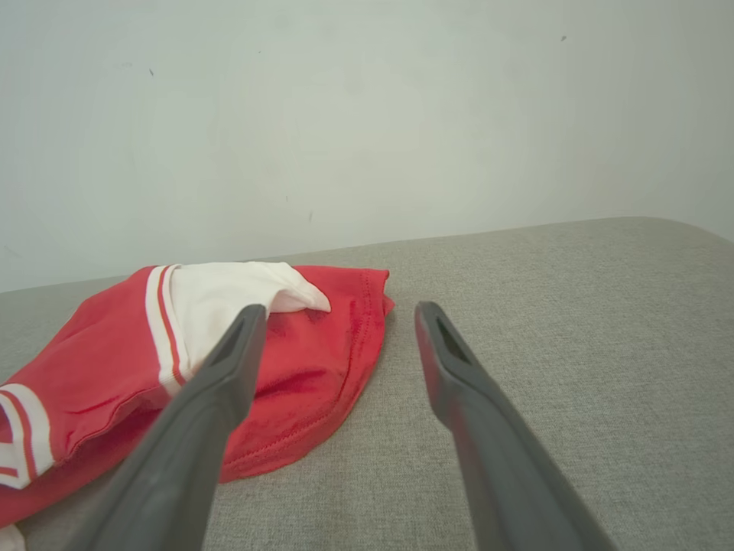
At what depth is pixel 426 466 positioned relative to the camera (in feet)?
0.617

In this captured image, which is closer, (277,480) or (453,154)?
(277,480)

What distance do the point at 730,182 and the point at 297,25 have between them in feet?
2.242

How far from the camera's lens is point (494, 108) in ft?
1.833

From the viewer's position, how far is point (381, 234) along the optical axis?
2.087ft

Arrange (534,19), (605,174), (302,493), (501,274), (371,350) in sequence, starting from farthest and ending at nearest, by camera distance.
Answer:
(605,174) > (534,19) > (501,274) > (371,350) > (302,493)

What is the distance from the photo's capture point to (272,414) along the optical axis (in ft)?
0.644

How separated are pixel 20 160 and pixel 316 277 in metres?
0.665

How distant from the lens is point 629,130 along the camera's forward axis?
22.13 inches

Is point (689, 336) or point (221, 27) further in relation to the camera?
point (221, 27)

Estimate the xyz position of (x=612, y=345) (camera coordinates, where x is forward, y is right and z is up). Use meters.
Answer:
(0.248, 0.164, -0.047)

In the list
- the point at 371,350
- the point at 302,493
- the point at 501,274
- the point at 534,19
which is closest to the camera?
the point at 302,493

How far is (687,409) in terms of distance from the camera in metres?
0.199

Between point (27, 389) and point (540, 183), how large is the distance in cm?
64.5

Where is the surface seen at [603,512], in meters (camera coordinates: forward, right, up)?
(0.160, 0.107, -0.107)

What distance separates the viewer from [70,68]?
1.810 ft

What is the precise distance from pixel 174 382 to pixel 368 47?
516 millimetres

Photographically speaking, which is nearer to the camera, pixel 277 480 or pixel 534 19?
pixel 277 480

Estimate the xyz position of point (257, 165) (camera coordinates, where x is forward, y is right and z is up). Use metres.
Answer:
(0.600, -0.173, 0.172)

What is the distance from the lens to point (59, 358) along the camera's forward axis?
0.229 m

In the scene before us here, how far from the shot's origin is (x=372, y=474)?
18.8 cm

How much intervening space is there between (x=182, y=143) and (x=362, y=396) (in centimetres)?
53.9

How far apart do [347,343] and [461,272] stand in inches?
6.74
